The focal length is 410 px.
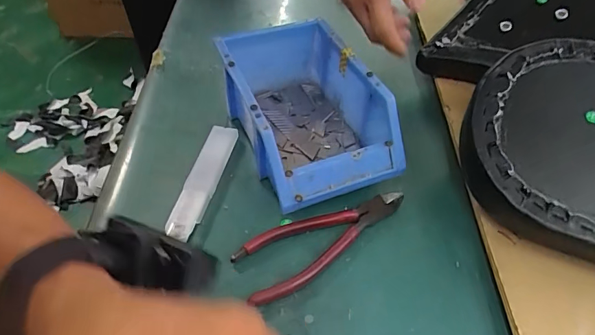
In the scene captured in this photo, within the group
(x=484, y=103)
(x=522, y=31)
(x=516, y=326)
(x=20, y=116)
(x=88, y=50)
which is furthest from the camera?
(x=88, y=50)

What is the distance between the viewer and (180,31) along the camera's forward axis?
54.7 cm

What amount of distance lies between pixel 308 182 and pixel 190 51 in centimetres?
27.2

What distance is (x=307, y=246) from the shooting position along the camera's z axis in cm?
34.2

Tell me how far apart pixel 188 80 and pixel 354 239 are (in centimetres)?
26.8

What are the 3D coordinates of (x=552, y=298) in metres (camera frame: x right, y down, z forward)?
(0.185, 0.095, 0.298)

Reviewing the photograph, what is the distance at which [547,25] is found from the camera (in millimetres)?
423

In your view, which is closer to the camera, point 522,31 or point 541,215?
point 541,215

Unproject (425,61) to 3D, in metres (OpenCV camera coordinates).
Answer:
(0.143, -0.118, 0.458)

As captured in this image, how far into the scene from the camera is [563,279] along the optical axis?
1.011ft

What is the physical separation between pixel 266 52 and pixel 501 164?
0.249 m

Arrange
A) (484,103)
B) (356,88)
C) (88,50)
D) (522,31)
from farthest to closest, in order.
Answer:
(88,50), (522,31), (356,88), (484,103)

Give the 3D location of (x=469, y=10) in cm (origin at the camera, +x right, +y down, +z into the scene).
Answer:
(18.6, -16.9, 44.4)

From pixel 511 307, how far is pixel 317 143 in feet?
0.699

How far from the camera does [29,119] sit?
1.373 metres

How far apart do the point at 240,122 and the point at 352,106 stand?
11.7 centimetres

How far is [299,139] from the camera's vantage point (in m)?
0.407

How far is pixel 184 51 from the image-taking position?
504 millimetres

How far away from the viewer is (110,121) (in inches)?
53.37

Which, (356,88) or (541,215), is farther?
(356,88)

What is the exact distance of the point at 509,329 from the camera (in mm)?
285

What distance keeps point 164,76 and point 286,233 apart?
0.825 ft

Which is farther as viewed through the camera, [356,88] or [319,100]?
[319,100]
